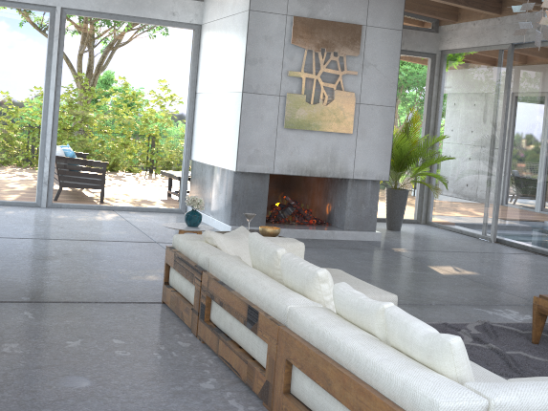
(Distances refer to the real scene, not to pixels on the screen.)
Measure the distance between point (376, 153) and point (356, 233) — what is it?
104cm

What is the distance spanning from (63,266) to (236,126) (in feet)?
11.2

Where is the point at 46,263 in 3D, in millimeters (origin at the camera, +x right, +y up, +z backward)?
(-1968, -497, -7374)

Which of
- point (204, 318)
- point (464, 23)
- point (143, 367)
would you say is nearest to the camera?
point (143, 367)

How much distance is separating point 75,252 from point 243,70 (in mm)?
3187

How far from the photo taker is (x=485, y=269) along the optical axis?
9.21 metres

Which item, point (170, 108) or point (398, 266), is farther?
point (170, 108)

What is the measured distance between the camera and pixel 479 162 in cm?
1210

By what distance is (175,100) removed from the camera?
1187cm

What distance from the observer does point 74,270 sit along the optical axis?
714 centimetres

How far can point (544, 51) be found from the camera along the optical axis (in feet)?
35.9

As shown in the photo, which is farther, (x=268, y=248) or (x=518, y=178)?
(x=518, y=178)

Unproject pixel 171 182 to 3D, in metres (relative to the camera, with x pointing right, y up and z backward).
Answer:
(-1.45, 0.33, -11.99)

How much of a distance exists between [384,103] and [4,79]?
4.97 metres

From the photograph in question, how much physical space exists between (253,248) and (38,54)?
7.16 metres

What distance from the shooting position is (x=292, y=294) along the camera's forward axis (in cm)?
418

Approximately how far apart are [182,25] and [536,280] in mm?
5957

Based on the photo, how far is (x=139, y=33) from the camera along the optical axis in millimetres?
11576

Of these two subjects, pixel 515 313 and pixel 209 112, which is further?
pixel 209 112

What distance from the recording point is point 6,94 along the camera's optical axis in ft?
36.4

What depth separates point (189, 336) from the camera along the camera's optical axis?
533cm

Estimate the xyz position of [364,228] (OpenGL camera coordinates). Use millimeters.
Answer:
(1160, -296, -10864)

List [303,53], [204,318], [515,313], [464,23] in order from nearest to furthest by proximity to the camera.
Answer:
[204,318] < [515,313] < [303,53] < [464,23]
